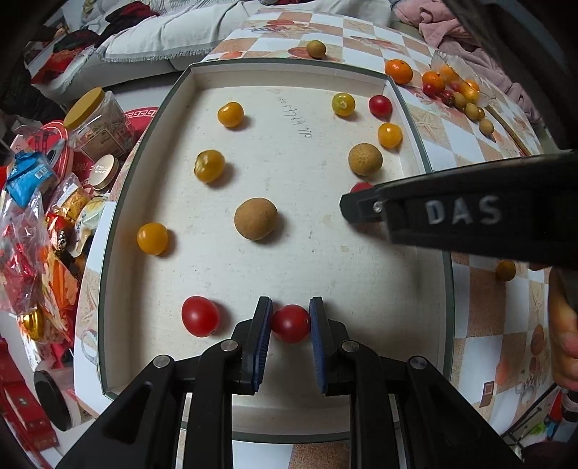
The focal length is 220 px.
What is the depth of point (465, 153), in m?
0.186
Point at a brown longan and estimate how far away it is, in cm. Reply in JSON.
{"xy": [255, 218], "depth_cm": 12.2}
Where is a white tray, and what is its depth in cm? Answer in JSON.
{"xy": [123, 202], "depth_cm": 11.2}
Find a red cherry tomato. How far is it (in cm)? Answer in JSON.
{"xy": [290, 323], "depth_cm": 10.9}
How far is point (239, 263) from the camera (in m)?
0.135
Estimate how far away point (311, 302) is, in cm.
11.7
